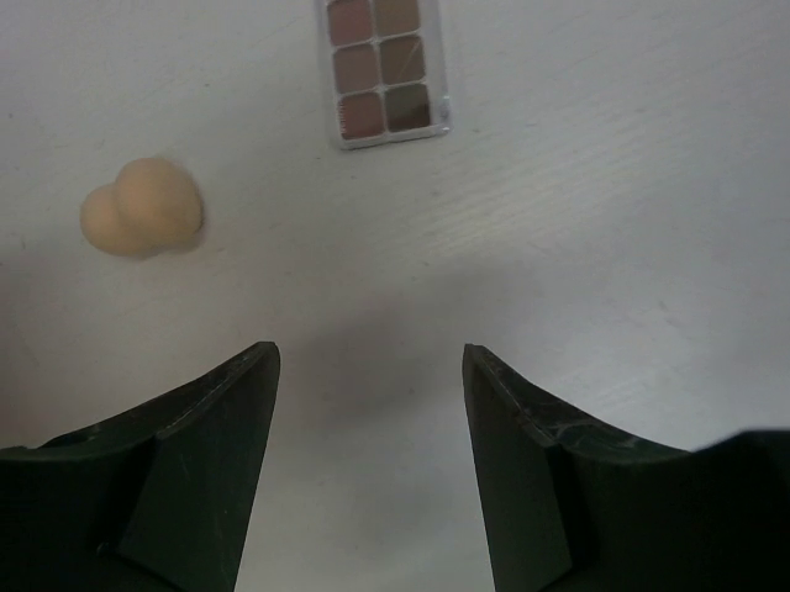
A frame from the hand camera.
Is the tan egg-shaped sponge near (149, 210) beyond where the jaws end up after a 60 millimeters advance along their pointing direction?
Yes
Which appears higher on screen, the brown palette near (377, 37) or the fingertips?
The brown palette near (377, 37)
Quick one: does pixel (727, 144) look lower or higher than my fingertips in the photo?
Higher
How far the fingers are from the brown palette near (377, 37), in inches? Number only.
5.8
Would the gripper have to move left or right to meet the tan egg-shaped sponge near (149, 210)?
left
